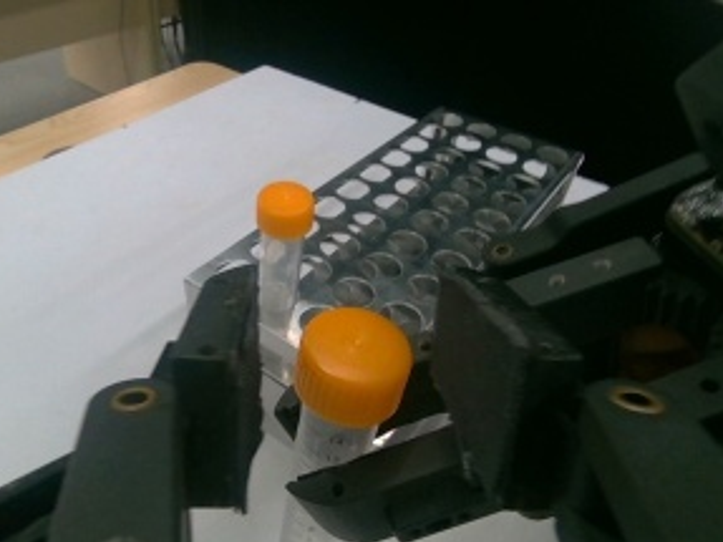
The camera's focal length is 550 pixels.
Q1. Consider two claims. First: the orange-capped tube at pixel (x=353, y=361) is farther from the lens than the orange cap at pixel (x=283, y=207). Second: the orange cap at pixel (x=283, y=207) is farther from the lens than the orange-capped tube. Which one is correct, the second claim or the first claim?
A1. The second claim.

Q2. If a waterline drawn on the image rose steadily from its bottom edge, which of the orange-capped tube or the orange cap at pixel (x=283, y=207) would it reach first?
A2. The orange-capped tube.

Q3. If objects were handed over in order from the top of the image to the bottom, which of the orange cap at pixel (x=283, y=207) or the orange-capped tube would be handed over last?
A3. The orange-capped tube.

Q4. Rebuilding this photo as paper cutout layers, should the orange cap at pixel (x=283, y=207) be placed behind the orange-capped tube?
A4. Yes.

